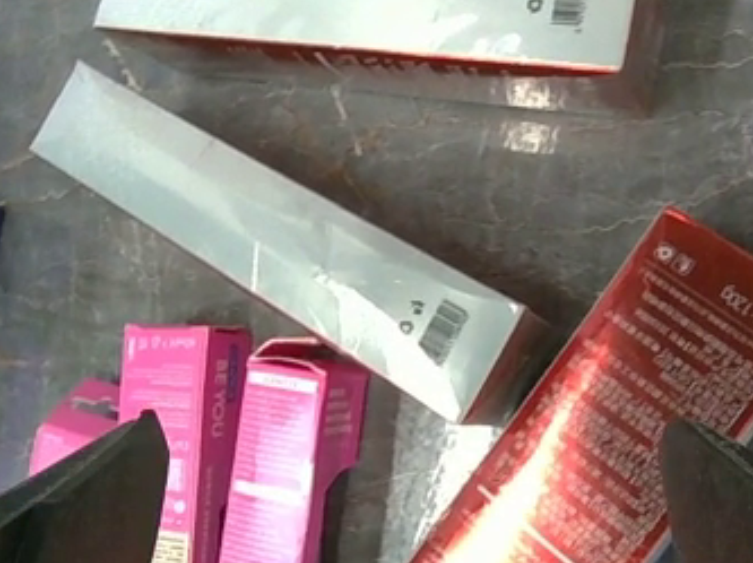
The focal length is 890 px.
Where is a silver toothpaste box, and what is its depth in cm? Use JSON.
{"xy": [439, 335], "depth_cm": 25.8}
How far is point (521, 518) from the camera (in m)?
0.26
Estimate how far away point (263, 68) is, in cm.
32.8
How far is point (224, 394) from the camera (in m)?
0.33
